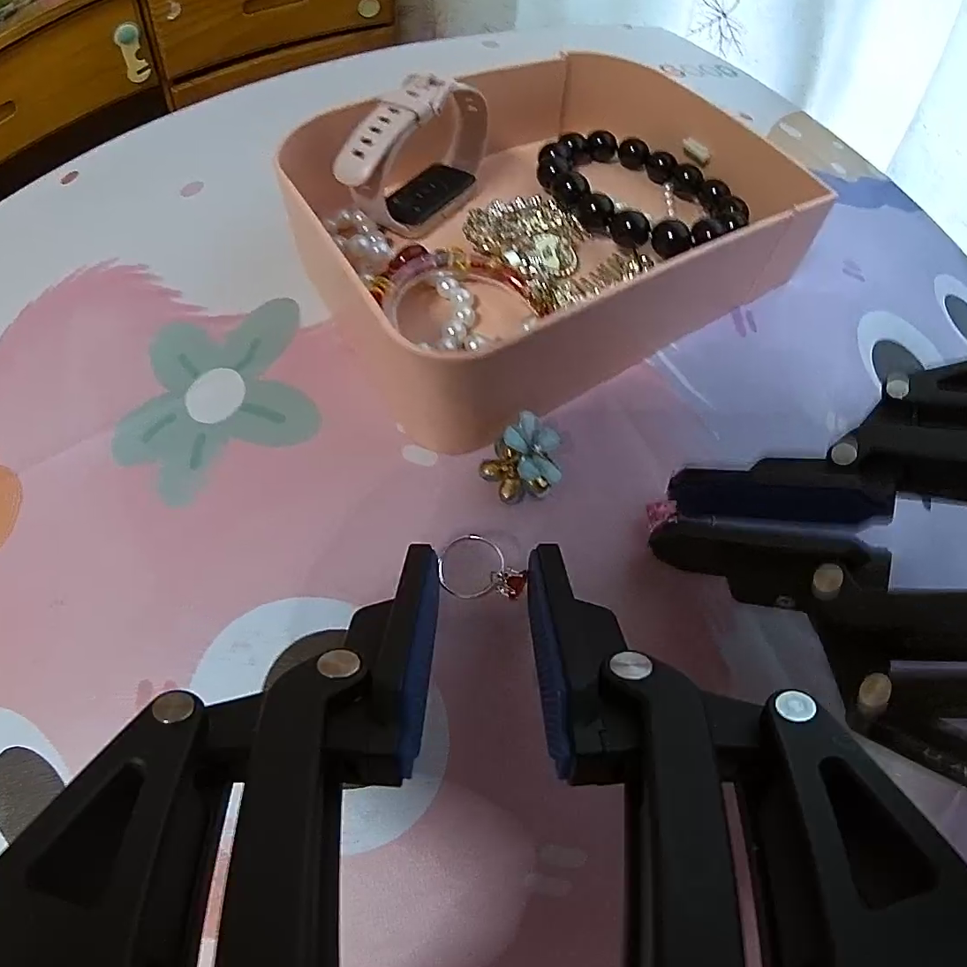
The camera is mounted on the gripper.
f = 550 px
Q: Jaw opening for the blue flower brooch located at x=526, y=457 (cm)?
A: Around 2.2 cm.
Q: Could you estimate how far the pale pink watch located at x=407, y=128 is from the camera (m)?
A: Around 0.160 m.
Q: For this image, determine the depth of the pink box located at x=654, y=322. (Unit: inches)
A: Around 6.2 in.
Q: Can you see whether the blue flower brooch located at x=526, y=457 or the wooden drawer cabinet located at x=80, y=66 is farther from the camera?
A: The wooden drawer cabinet.
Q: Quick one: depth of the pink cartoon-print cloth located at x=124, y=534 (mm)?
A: Around 139 mm.
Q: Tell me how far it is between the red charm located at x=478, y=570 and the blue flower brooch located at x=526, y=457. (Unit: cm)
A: Around 3.3 cm.
